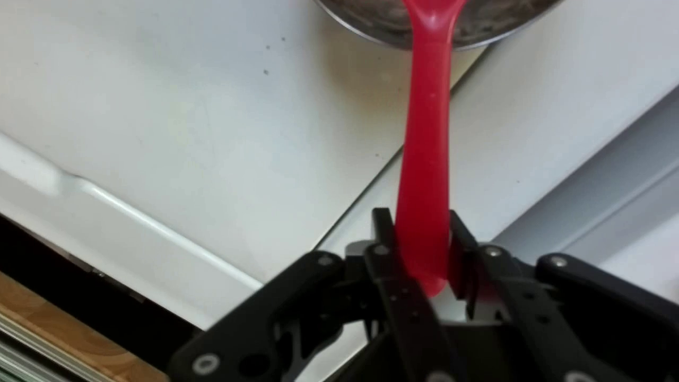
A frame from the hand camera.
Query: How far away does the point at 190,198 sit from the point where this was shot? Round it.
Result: about 28 centimetres
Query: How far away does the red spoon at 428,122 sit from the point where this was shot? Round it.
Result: about 15 centimetres
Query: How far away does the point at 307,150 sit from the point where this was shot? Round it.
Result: about 25 centimetres
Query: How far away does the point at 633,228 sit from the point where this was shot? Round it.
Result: about 25 centimetres
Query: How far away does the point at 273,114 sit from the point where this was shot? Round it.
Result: about 24 centimetres
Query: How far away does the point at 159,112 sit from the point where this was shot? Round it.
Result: about 25 centimetres
